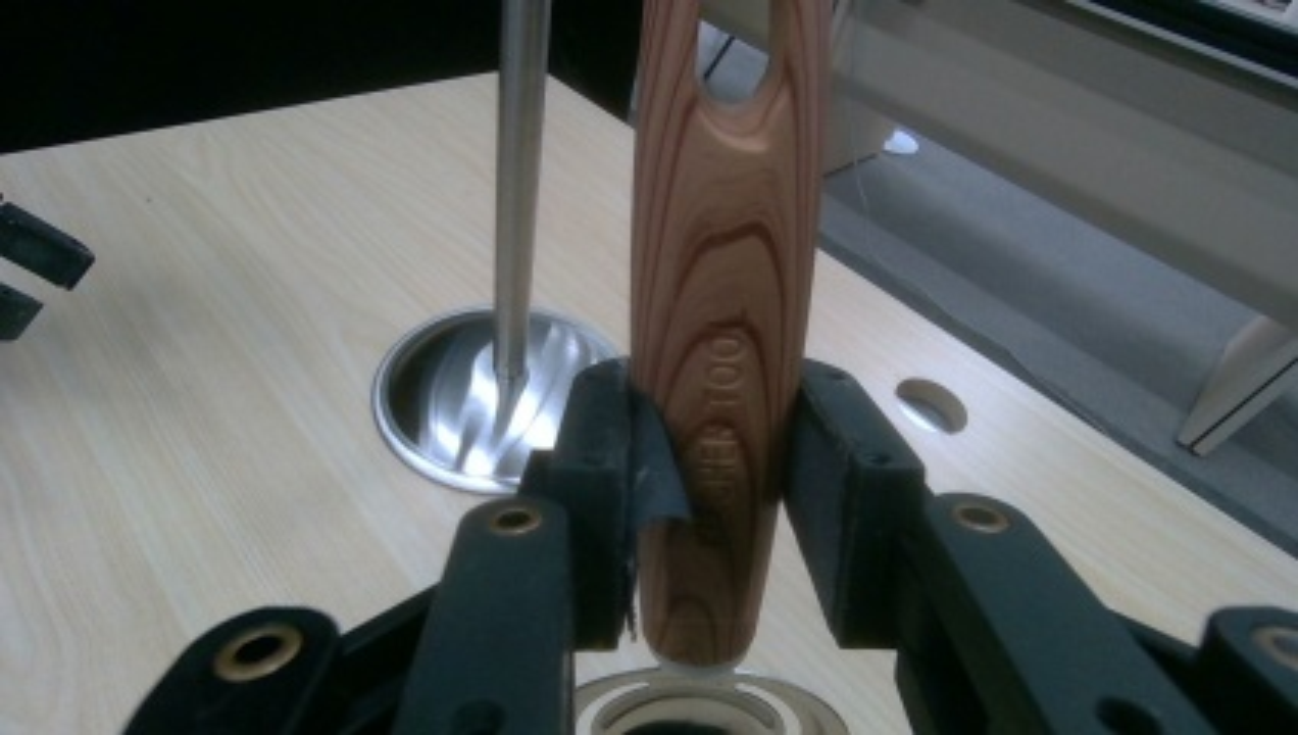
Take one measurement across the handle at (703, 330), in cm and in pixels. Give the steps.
Actual size ≈ 2.3 cm
Opposite edges: (632, 326), (803, 336)
Size in the image = √((803 - 632)² + (336 - 326)²) = 171 px
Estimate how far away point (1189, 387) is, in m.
1.549
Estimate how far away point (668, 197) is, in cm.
8.4
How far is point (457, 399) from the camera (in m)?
0.369
